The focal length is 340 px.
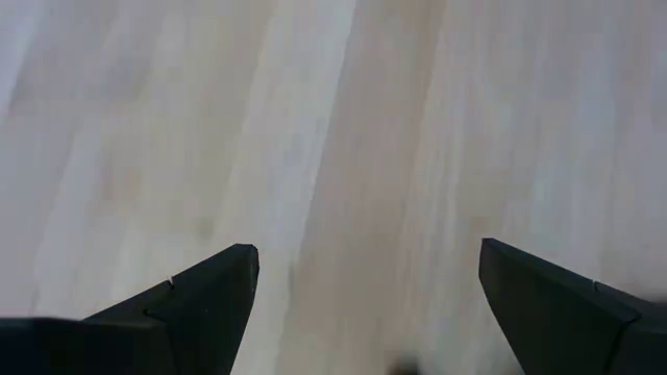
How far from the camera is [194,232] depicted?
0.178 meters

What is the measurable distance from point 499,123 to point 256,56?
138 mm

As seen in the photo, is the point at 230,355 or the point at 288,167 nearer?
the point at 230,355

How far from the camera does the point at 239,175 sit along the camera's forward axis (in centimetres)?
18.1

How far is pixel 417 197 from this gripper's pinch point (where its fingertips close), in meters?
0.072

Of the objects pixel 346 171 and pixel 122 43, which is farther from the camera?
pixel 122 43

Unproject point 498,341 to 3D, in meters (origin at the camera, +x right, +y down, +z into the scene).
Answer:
(0.077, 0.071, 0.159)

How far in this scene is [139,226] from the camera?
181mm

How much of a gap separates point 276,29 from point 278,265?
13.2 centimetres

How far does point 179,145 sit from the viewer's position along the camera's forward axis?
0.187 metres

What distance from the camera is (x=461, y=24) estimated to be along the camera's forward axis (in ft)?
0.608

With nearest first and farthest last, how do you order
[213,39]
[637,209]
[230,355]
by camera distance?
[230,355] → [637,209] → [213,39]

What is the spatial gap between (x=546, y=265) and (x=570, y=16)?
0.548 feet

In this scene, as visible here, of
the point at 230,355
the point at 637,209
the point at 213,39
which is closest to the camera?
the point at 230,355

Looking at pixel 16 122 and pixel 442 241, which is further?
pixel 16 122

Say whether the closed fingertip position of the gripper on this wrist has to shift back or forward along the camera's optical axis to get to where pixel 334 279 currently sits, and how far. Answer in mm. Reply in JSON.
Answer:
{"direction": "forward", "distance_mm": 60}

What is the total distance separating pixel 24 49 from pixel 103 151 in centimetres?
8.8

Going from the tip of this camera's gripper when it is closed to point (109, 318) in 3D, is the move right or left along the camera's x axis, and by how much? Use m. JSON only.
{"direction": "left", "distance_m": 0.049}

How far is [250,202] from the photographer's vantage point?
0.179m

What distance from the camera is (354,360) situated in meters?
0.162

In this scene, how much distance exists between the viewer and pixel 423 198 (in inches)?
6.78

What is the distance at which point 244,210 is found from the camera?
0.178m

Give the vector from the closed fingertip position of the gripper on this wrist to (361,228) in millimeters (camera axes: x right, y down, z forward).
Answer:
(3, 0, 63)

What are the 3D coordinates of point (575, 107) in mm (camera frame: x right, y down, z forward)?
(124, -43, 174)

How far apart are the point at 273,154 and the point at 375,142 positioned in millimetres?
55

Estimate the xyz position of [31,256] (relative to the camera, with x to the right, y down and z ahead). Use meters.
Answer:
(-0.166, 0.036, 0.183)

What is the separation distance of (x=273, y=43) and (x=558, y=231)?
0.181 meters
